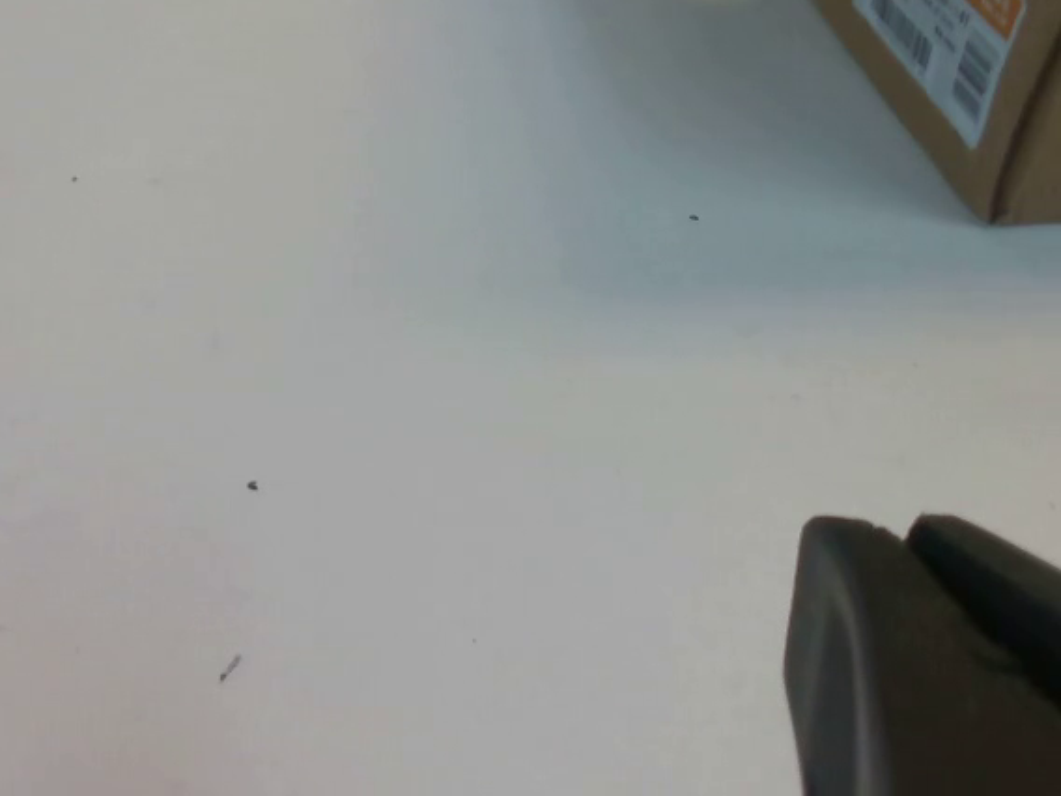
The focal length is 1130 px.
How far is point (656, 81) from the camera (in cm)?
42.5
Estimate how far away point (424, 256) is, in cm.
34.7
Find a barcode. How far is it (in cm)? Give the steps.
Position in the image: (972, 85)
Edge pixels: (964, 111), (985, 41)
Apparent span = √((985 - 964)² + (111 - 41)²) = 73 px
True span ≈ 2.2 cm
Depth = focal length × true span / apparent span = 1130 × 2.2 / 73 = 34.1 cm
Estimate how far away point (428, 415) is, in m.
0.297
